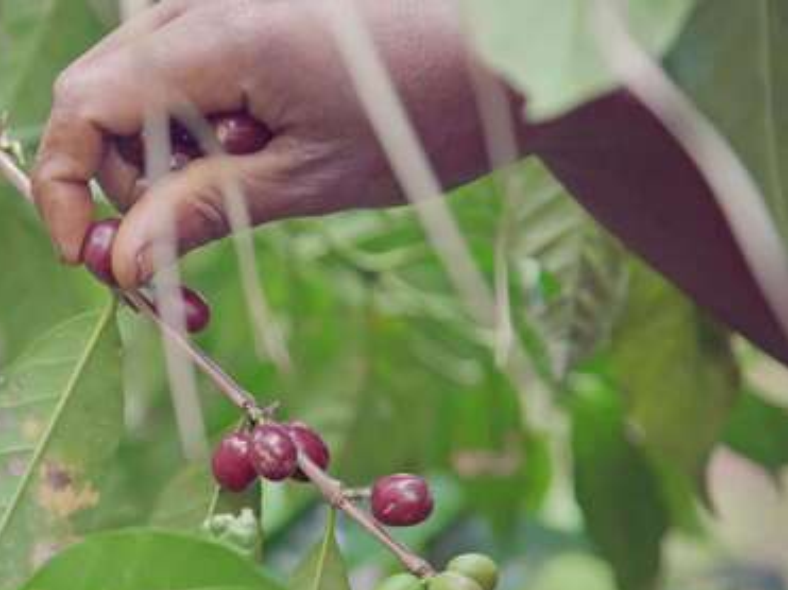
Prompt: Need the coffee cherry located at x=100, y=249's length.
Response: 1.5cm

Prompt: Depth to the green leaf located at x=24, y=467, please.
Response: 72.3cm

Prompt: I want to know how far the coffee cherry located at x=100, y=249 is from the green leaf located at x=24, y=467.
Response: 6.0cm

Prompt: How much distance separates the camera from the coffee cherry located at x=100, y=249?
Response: 70.5cm

